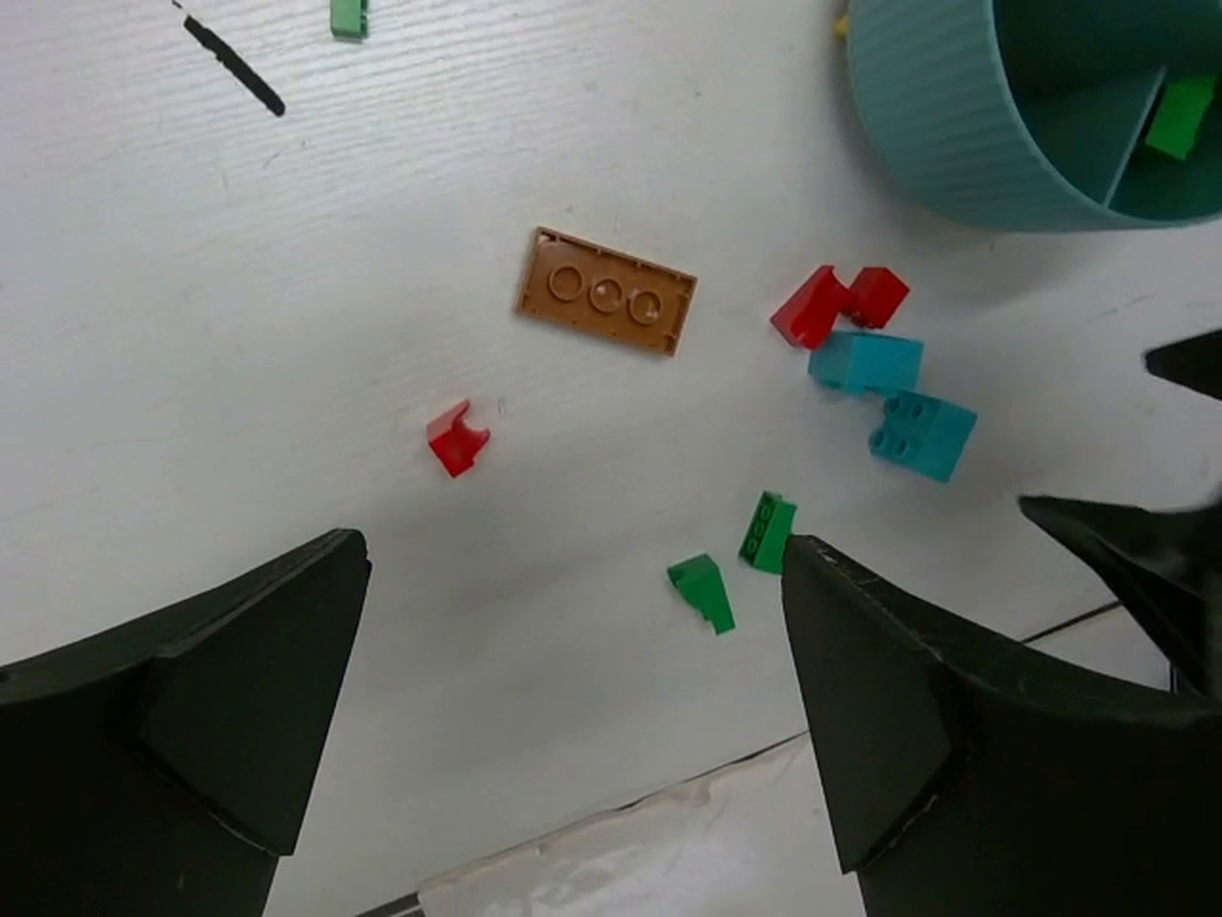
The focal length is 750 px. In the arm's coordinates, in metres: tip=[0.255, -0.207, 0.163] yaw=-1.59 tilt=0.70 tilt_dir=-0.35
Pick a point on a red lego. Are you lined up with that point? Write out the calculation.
Red lego: pixel (455, 444)
Spot straight below the gripper: (485, 421)
Offset right in the picture: about -0.013 m
Offset up in the picture: about -0.002 m
Picture right, in the arm's axes = (cos(yaw), sin(yaw)) = (cos(-1.59), sin(-1.59)) = (-0.019, -1.000)
Picture up, in the arm's axes = (-sin(yaw), cos(yaw)) = (1.000, -0.019)
Move = offset right * picture right + offset up * picture up = -0.013 * (-0.019, -1.000) + (-0.002) * (1.000, -0.019) = (-0.002, 0.013) m
Target = tip + move = (0.255, -0.207) + (-0.002, 0.013) = (0.253, -0.194) m
Length of the move = sqrt((-0.002)^2 + 0.013^2) = 0.013 m
Lined up (within 0.02 m)? 0.013 < 0.02, so yes
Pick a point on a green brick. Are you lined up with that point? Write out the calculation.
Green brick: pixel (760, 549)
Spot straight below the gripper: (485, 421)
Offset right in the picture: about 0.114 m
Offset up in the picture: about -0.058 m
Picture right, in the arm's axes = (cos(yaw), sin(yaw)) = (cos(-1.59), sin(-1.59)) = (-0.019, -1.000)
Picture up, in the arm's axes = (-sin(yaw), cos(yaw)) = (1.000, -0.019)
Move = offset right * picture right + offset up * picture up = 0.114 * (-0.019, -1.000) + (-0.058) * (1.000, -0.019) = (-0.060, -0.113) m
Target = tip + move = (0.255, -0.207) + (-0.060, -0.113) = (0.195, -0.320) m
Length of the move = sqrt((-0.060)^2 + (-0.113)^2) = 0.128 m
Lined up (within 0.02 m)? 0.128 >= 0.02, so no
